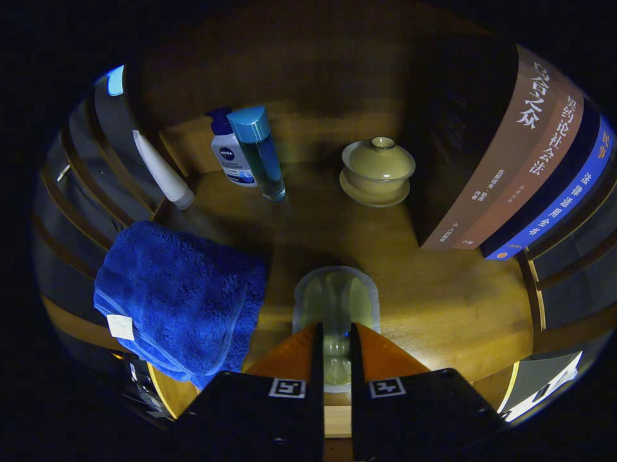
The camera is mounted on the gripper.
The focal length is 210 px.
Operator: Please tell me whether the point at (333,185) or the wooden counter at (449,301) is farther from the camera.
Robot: The point at (333,185).
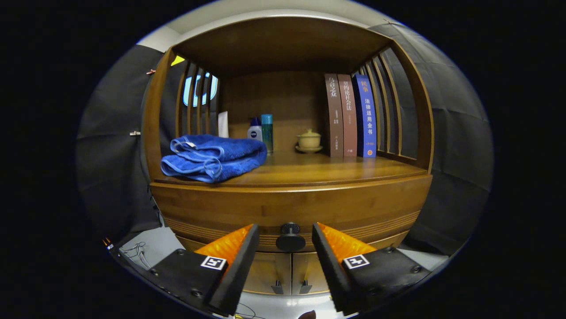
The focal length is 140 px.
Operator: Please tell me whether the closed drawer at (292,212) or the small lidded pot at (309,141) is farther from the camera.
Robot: The small lidded pot.
